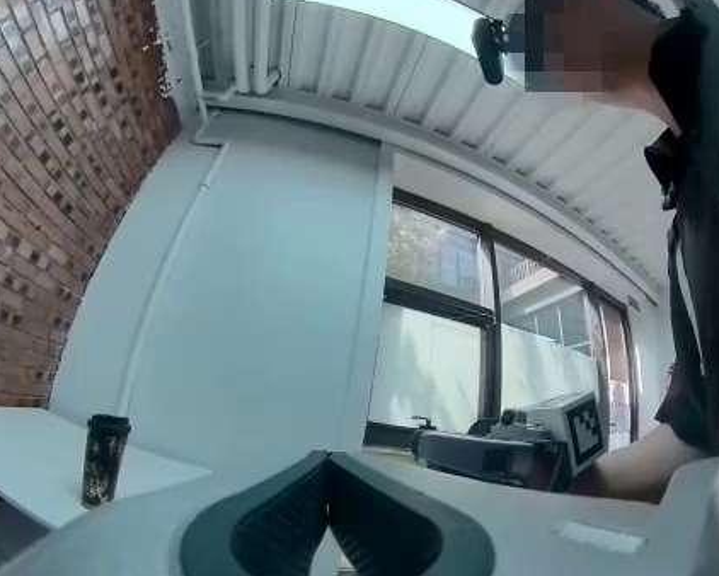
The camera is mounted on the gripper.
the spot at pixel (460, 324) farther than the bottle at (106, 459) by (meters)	1.50
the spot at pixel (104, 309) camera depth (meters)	0.80
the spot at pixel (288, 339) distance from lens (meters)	1.01
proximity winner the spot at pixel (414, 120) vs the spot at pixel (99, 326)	spot at pixel (99, 326)
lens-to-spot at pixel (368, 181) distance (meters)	1.55
